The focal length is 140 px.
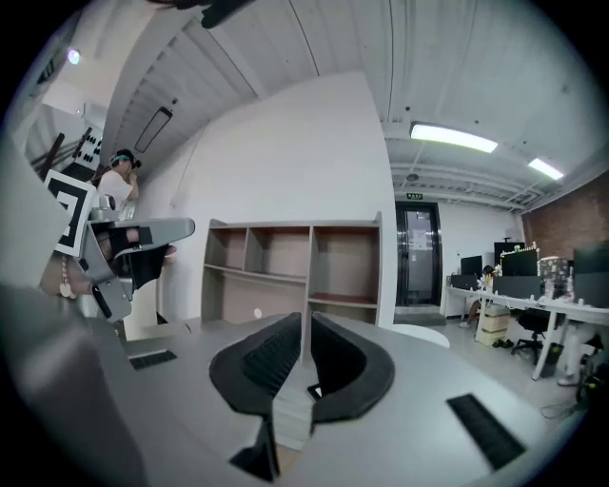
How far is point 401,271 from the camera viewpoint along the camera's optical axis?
304.0 centimetres

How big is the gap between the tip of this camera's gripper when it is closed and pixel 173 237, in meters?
0.170

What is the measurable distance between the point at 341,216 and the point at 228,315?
0.865 m

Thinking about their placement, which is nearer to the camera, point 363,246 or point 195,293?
point 363,246

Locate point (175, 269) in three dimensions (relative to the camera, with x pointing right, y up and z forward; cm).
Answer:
(-118.8, -26.1, 104.5)

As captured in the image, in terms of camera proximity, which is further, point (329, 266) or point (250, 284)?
point (250, 284)

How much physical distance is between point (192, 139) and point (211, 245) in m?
2.009

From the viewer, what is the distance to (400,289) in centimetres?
298.2

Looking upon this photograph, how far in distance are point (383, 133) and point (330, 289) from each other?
6.585 feet

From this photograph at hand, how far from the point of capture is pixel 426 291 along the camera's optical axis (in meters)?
2.743

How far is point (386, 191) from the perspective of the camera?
24.28 inches

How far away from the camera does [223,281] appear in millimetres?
819

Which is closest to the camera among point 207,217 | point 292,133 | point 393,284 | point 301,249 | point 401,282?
point 393,284

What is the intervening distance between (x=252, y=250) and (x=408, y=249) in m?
3.634

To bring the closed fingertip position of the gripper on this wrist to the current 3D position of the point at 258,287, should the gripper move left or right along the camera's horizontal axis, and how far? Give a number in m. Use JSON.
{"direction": "left", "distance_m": 0.245}

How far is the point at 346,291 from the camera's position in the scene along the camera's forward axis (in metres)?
0.599

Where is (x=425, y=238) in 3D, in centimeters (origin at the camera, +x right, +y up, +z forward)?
(295.0, 7.4, 292.5)

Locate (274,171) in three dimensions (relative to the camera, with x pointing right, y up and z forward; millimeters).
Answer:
(-193, 439, 845)

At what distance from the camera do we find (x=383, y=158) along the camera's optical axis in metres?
0.646

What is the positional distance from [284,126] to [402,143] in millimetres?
1831

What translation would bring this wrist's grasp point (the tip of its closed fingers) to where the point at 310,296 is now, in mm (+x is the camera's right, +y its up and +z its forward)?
(28, -163, 437)

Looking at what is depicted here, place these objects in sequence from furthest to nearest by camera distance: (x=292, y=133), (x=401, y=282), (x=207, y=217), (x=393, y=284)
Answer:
1. (x=401, y=282)
2. (x=207, y=217)
3. (x=292, y=133)
4. (x=393, y=284)

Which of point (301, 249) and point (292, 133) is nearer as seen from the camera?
point (301, 249)

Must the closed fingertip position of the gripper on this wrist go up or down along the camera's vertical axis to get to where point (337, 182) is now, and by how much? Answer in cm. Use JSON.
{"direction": "up", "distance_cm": 35.8}

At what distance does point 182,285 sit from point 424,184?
4269 millimetres

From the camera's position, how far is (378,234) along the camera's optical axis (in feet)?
1.649

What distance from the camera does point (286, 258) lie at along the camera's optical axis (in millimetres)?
719
